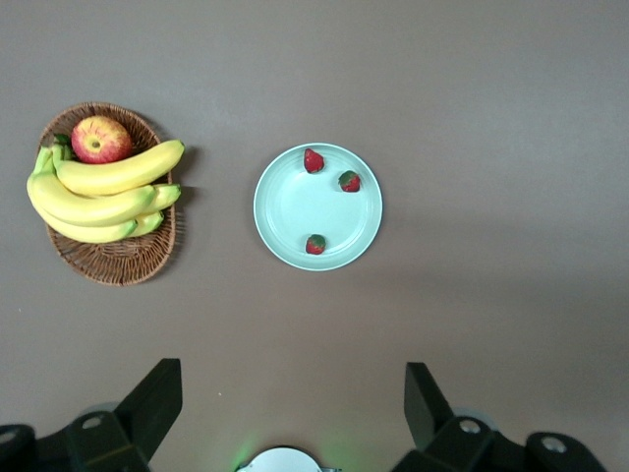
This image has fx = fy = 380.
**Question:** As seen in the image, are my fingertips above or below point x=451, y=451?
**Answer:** Above.

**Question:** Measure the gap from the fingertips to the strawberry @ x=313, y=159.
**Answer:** 44.5 cm.

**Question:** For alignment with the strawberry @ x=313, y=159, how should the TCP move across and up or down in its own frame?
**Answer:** Right by 0.3 cm, up by 14.6 cm.

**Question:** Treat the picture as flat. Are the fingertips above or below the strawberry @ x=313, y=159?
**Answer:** Below.

